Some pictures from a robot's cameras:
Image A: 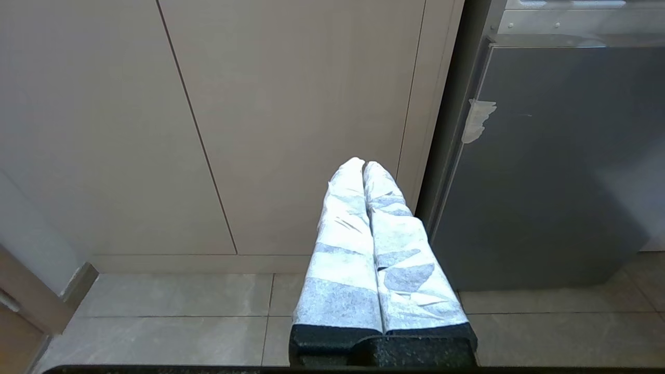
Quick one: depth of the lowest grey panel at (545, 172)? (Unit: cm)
74.5 centimetres
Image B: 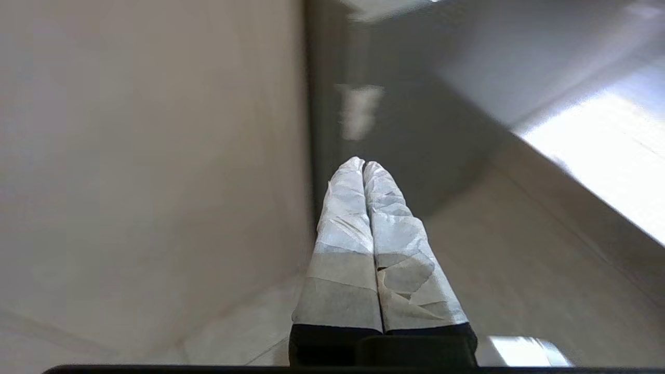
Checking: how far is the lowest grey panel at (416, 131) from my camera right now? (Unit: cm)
65.2 centimetres
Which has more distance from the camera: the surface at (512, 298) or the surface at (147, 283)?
the surface at (512, 298)
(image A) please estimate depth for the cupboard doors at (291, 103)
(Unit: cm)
71.8 centimetres
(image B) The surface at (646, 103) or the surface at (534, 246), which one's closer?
the surface at (534, 246)
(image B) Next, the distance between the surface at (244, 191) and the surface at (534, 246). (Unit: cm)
97.2 centimetres
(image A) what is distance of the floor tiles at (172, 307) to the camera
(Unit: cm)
106.3 centimetres
